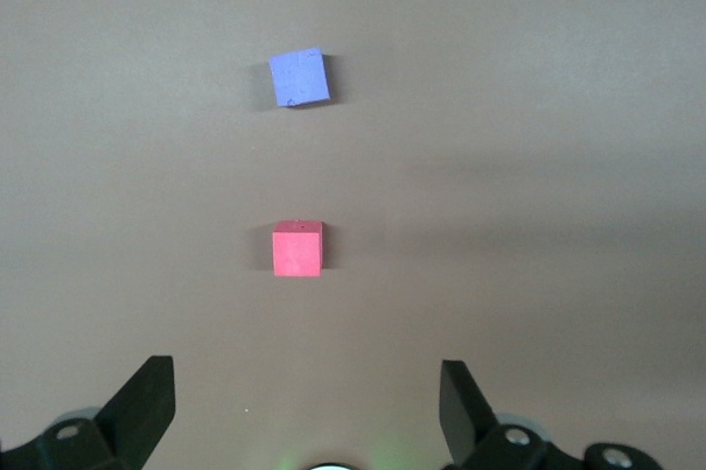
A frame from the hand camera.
vertical offset of the purple-blue cube seen at column 299, row 79 from the tool axis in the gripper frame?
up: 188 millimeters
Given the gripper's current pointing direction, how far ahead of the fingertips is the pinkish-red cube seen at column 298, row 248?
approx. 416 millimeters
Gripper needs to go left or right to reach the purple-blue cube seen at column 299, row 79?
left
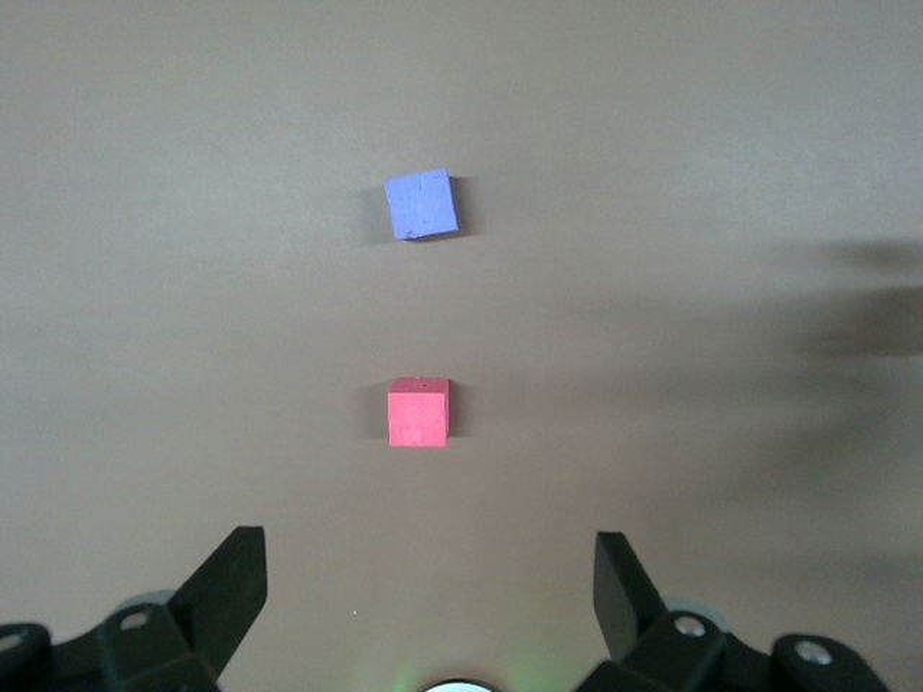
vertical offset of the purple block seen at column 423, row 203 from the tool axis in the gripper frame?
up: 172 millimeters
Given the gripper's current pointing direction, how far ahead of the fingertips is the red block seen at column 418, row 414?
approx. 420 millimeters
Gripper needs to go left or right to reach the purple block seen at column 423, row 203?
left
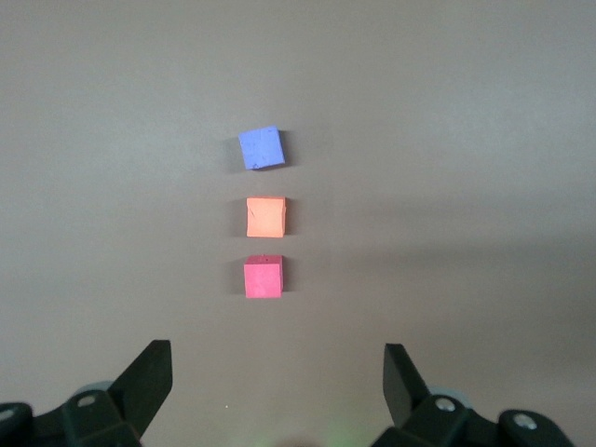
vertical offset of the orange block from the tool axis in the gripper frame?
up: 42 millimeters
Given the gripper's current pointing direction, how far ahead of the fingertips is the orange block?
approx. 436 millimeters
Gripper needs to go left or right to reach the pinkish-red cube?
left
